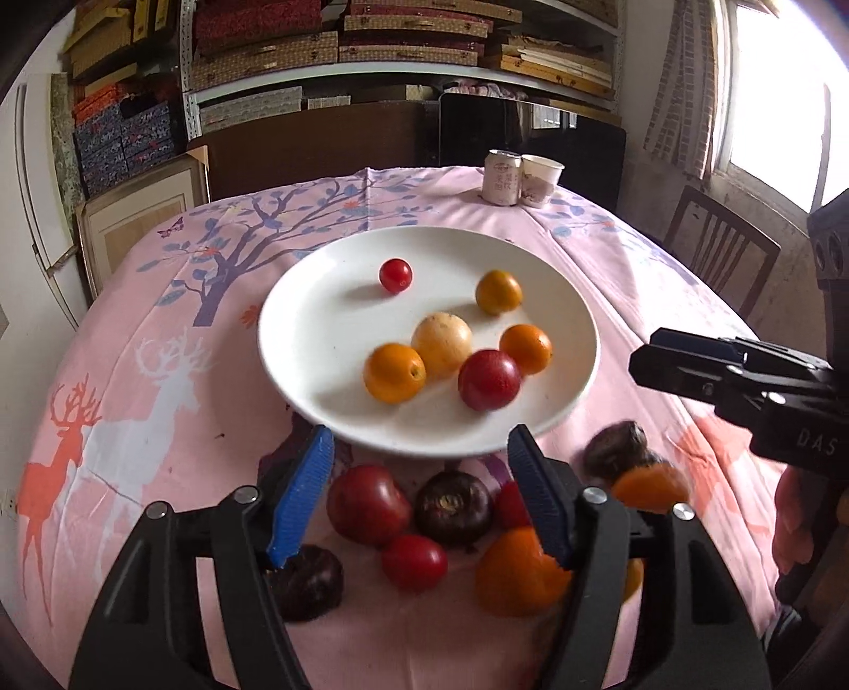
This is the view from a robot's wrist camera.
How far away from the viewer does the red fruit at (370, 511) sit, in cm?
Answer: 13.1 centimeters
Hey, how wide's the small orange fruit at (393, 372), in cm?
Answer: 3.6 centimeters
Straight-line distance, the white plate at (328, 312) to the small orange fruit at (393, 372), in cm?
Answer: 11.1 centimeters
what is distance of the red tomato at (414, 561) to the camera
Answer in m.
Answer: 0.123 meters
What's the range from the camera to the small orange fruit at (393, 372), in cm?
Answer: 18.3 centimeters
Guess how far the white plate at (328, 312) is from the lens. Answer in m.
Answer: 0.265 meters
